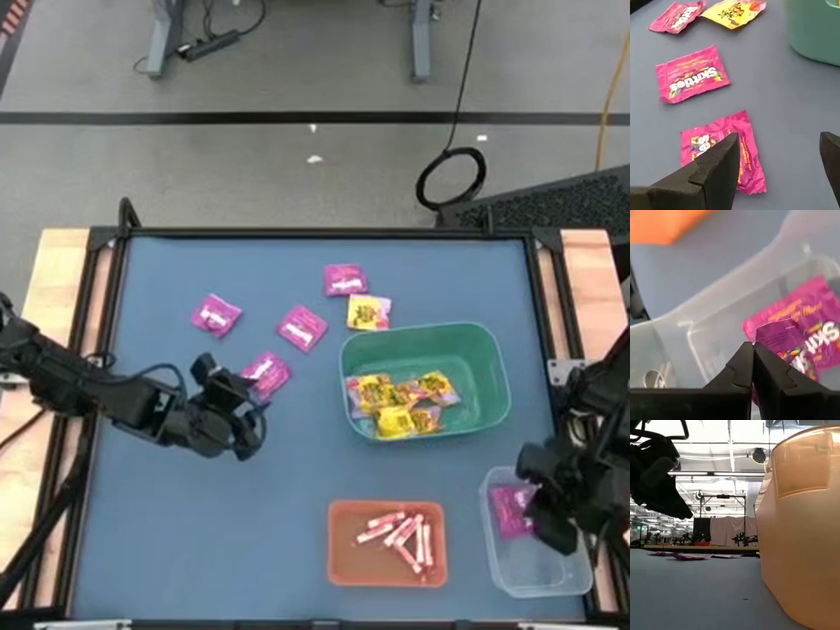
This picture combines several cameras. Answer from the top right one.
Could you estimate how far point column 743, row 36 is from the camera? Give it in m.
roughly 0.301 metres
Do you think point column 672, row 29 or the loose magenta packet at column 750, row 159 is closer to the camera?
the loose magenta packet at column 750, row 159
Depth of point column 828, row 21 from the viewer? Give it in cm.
roughly 18.7 centimetres
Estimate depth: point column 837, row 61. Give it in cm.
roughly 22.2 centimetres
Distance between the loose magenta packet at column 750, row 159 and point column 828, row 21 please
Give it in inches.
roughly 5.8 inches
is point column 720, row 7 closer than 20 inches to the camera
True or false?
true
